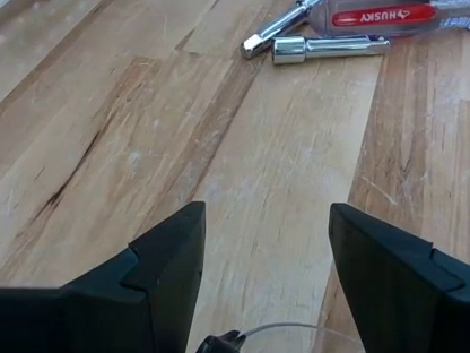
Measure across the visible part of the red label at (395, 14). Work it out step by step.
True span ~ 6.1 cm
Edges: (332, 21), (436, 11)
Span in pixels = sqrt((436 - 332)**2 + (21 - 11)**2) = 104 px
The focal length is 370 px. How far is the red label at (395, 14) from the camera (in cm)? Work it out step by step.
Distance from the camera = focal length * true span / span in pixels = 370 * 6.1 / 104 = 21.7 cm
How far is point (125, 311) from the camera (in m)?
0.051
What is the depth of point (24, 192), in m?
0.190
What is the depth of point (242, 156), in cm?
19.0
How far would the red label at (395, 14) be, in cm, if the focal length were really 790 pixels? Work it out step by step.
Distance from the camera = focal length * true span / span in pixels = 790 * 6.1 / 104 = 46.3 cm
